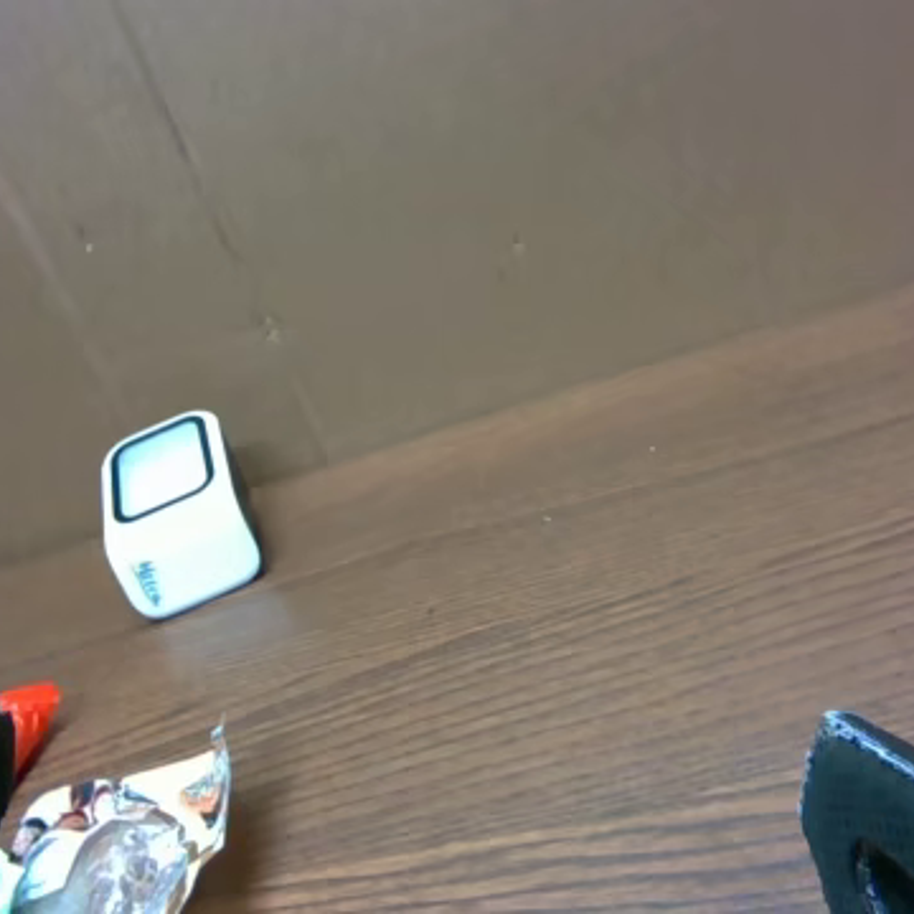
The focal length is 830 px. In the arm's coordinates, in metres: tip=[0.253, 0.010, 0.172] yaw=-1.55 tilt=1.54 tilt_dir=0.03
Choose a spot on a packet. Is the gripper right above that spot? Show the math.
Packet: pixel (118, 839)
Going straight down, the gripper lands: below the image
Offset right in the image ≈ -0.182 m
Offset up in the image ≈ 0.154 m
Image right, in the arm's axes = (cos(yaw), sin(yaw)) = (cos(-1.55), sin(-1.55)) = (0.021, -1.000)
Image up, in the arm's axes = (-sin(yaw), cos(yaw)) = (1.000, 0.021)
Move = offset right * image right + offset up * image up = -0.182 * (0.021, -1.000) + 0.154 * (1.000, 0.021) = (0.150, 0.185) m
New position = tip + move = (0.253, 0.010) + (0.150, 0.185) = (0.403, 0.195) m
Distance to move = sqrt(0.150^2 + 0.185^2) = 0.238 m
Lined up (within 0.02 m)? 0.238 >= 0.02, so no
